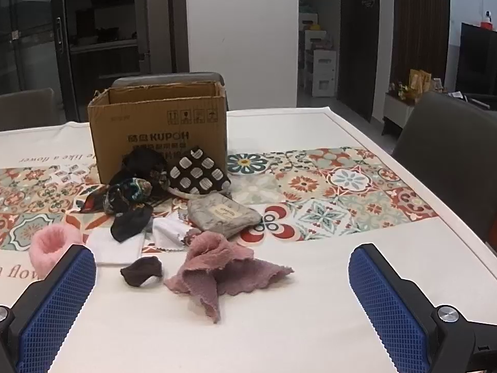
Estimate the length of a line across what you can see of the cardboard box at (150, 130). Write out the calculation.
Actual span ≈ 22.9 cm
Opposite edges: (92, 137), (225, 122)
Span in pixels = √((225 - 92)² + (137 - 122)²) = 134 px
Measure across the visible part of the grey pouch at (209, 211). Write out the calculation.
Actual span ≈ 9.1 cm
Opposite edges: (188, 201), (245, 228)
Span in pixels = √((245 - 188)² + (228 - 201)²) = 63 px
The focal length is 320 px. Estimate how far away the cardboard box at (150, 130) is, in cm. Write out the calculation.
Depth = focal length · actual span / span in pixels = 320 · 22.9 / 134 = 54.7 cm
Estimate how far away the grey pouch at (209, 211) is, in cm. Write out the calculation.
Depth = focal length · actual span / span in pixels = 320 · 9.1 / 63 = 46.2 cm
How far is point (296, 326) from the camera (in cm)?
28.8
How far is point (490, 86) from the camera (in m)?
2.357
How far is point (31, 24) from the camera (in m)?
1.575
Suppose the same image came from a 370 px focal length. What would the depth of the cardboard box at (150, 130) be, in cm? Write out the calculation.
Depth = focal length · actual span / span in pixels = 370 · 22.9 / 134 = 63.2 cm
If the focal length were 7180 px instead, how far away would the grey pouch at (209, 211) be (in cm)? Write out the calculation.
Depth = focal length · actual span / span in pixels = 7180 · 9.1 / 63 = 1037.1 cm
